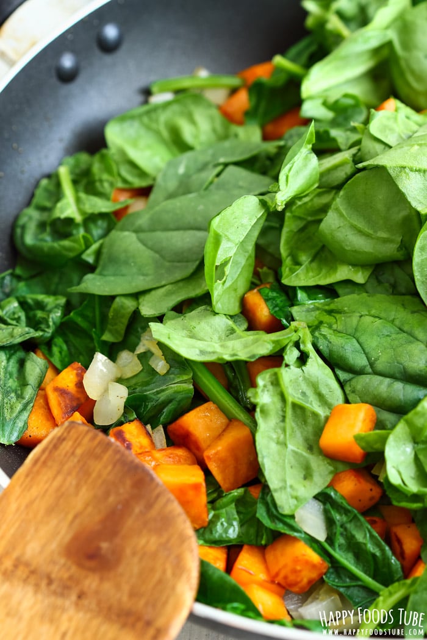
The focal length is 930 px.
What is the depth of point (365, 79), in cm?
32.8
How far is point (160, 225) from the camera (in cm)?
29.3
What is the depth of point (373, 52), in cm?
32.2
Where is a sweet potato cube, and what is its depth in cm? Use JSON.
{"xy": [232, 456], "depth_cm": 25.0}
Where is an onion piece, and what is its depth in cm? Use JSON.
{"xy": [110, 405], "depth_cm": 26.4}
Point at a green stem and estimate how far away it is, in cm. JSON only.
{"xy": [196, 83], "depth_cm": 34.7}
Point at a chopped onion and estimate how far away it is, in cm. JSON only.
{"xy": [100, 375], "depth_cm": 27.1}
